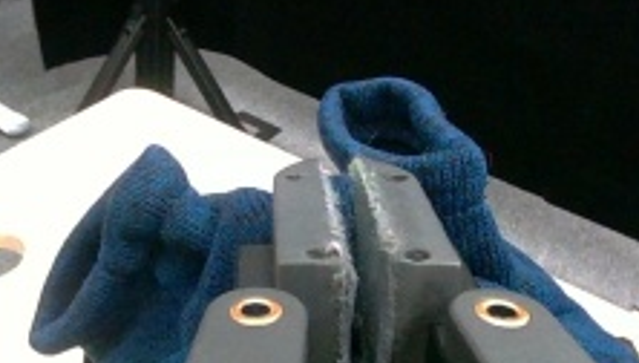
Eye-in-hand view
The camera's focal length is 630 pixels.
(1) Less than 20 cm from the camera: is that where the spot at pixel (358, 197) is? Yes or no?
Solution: yes
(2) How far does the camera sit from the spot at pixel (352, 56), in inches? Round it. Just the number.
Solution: 53
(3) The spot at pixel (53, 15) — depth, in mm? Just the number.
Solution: 1477
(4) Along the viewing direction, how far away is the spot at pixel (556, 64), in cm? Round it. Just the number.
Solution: 113
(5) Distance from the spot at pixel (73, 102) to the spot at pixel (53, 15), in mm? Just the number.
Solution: 299
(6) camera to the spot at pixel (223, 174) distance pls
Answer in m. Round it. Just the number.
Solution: 0.53
